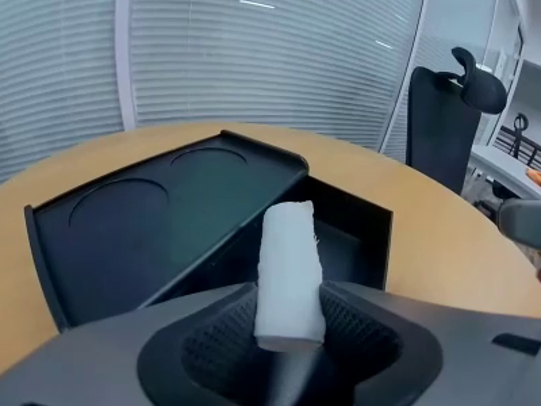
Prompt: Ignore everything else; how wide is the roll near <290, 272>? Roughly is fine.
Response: about 3 centimetres

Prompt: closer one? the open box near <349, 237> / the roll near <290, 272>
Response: the roll

